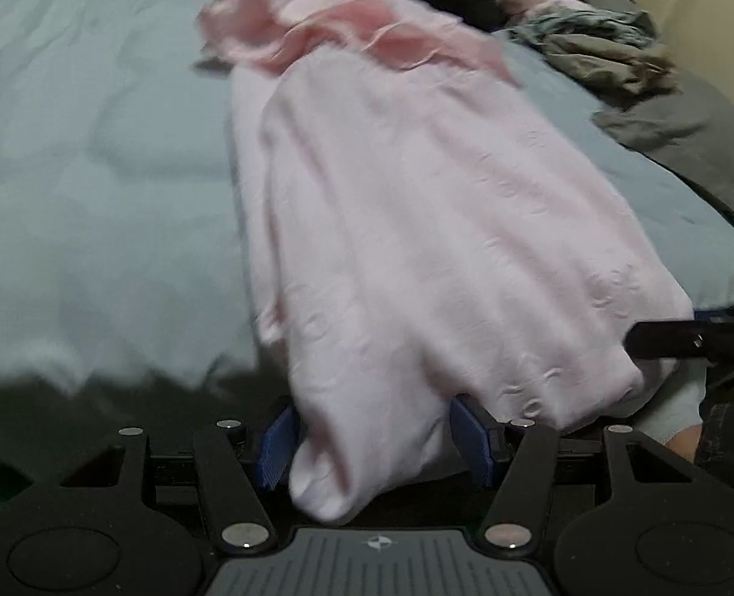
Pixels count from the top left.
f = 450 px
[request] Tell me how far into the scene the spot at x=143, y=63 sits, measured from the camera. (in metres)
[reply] ~0.261 m
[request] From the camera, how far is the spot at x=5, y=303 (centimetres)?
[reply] ~13.7 cm
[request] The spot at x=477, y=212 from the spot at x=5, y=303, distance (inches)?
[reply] ~8.3 in
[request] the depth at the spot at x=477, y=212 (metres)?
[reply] ~0.199 m
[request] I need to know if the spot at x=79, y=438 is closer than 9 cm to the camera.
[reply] nope
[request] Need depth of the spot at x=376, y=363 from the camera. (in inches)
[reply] ~5.8 in
